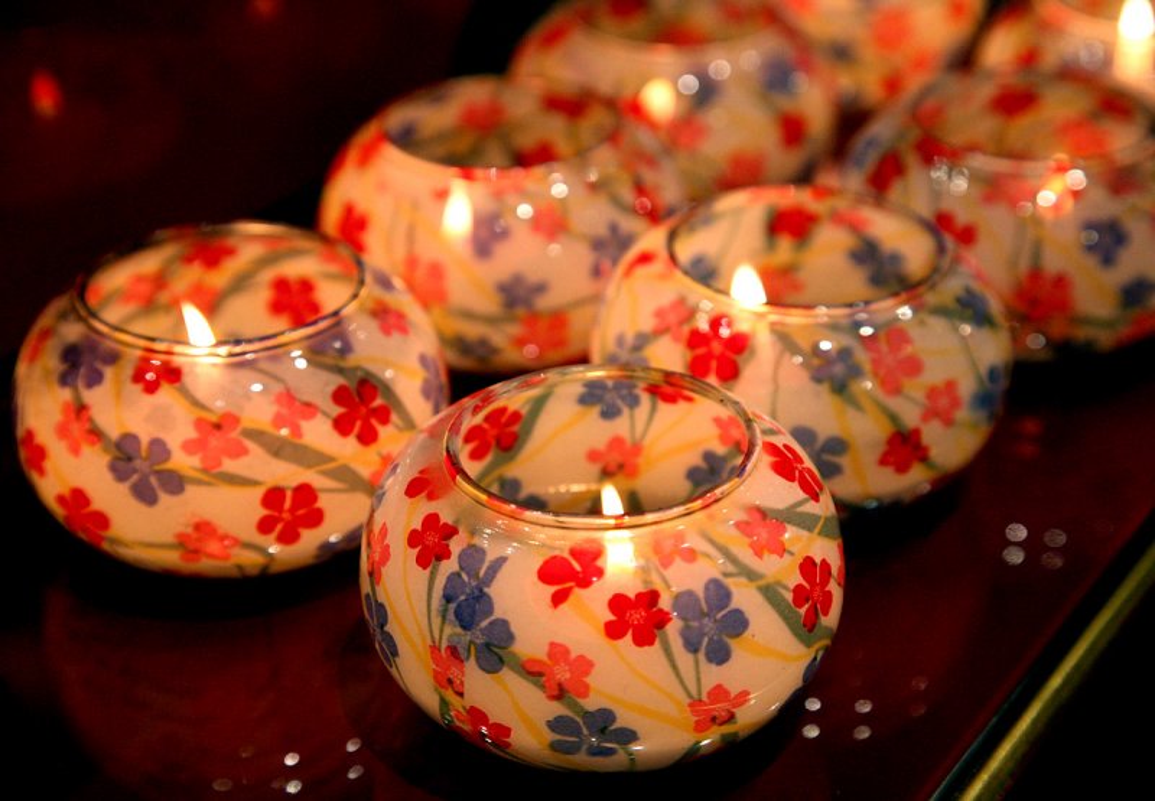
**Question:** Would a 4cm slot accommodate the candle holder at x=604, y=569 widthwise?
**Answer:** No

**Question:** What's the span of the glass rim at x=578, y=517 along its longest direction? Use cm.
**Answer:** About 6.1cm

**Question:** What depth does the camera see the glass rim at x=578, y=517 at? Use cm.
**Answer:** About 41.1cm

